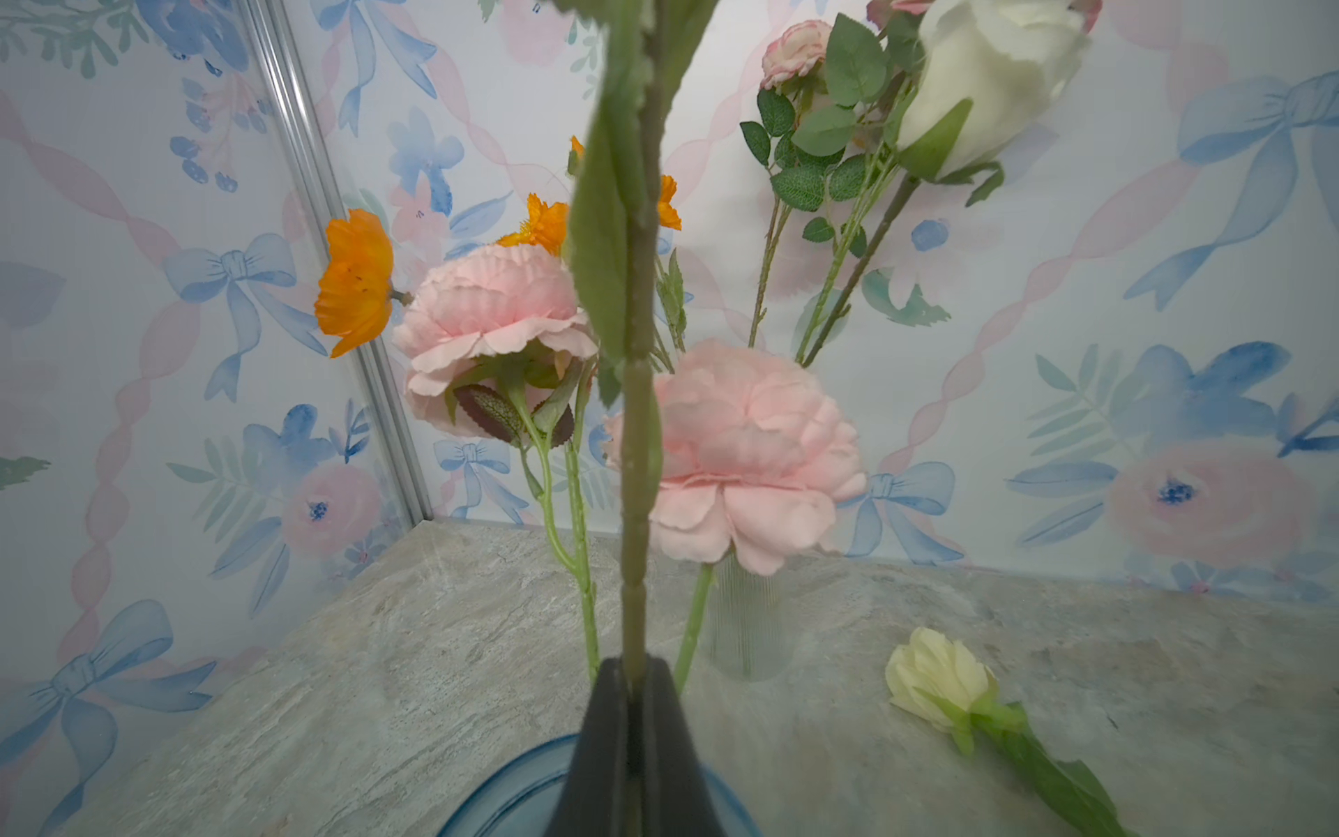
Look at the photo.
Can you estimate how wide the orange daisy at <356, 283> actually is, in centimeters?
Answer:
3.0 cm
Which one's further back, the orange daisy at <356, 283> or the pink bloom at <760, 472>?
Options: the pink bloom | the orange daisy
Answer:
the orange daisy
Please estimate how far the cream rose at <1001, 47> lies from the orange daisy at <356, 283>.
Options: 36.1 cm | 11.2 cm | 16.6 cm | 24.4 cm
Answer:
24.4 cm
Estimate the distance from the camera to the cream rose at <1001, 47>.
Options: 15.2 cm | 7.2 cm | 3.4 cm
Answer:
15.2 cm
